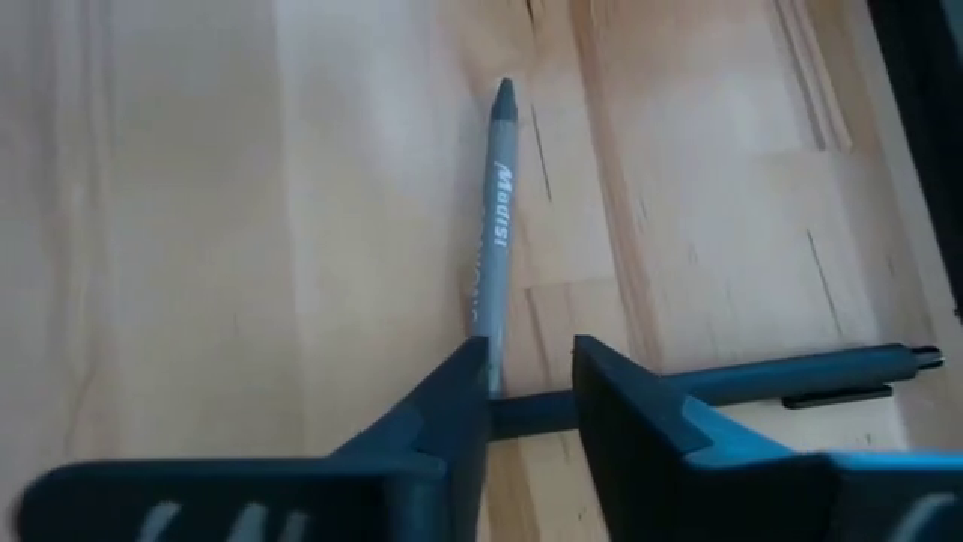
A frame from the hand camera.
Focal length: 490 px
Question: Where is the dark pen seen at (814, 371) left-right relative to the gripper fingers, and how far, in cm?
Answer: Right by 7.5 cm

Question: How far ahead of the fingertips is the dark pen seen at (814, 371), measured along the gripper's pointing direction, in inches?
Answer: Around 0.6 in

